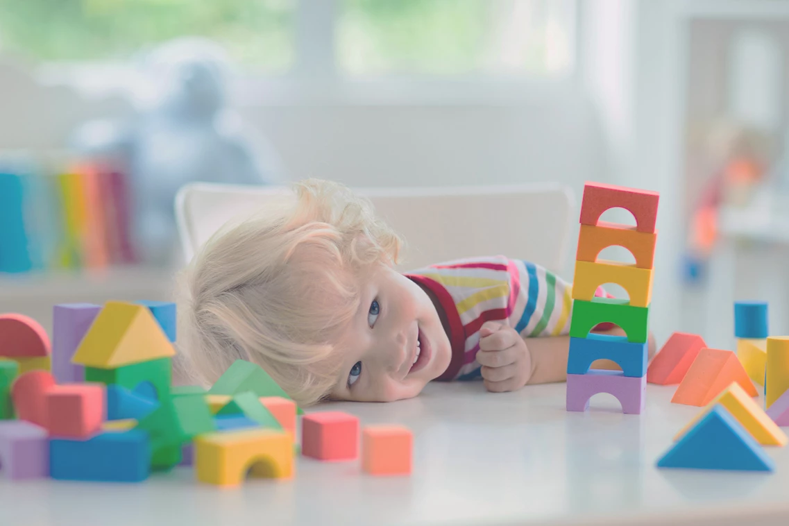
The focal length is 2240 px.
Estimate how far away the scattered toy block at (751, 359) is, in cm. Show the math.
Endpoints: (761, 338), (761, 386)
Physical size ≈ 4.0 cm
Apparent size = 386 - 338 = 48 px
Distance = focal length · physical size / apparent size = 2240 · 4.0 / 48 = 186.7 cm
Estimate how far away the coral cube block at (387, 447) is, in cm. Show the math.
Endpoints: (361, 449), (412, 449)
Physical size ≈ 3.6 cm
Apparent size = 412 - 361 = 51 px
Distance = focal length · physical size / apparent size = 2240 · 3.6 / 51 = 158.1 cm
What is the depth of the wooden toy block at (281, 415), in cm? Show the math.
Endpoints: (259, 397), (294, 440)
Physical size ≈ 4.1 cm
Apparent size = √((294 - 259)² + (440 - 397)²) = 55 px
Distance = focal length · physical size / apparent size = 2240 · 4.1 / 55 = 167.0 cm
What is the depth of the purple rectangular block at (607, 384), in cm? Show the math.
Endpoints: (566, 388), (645, 392)
Physical size ≈ 6.3 cm
Apparent size = √((645 - 566)² + (392 - 388)²) = 79 px
Distance = focal length · physical size / apparent size = 2240 · 6.3 / 79 = 178.6 cm
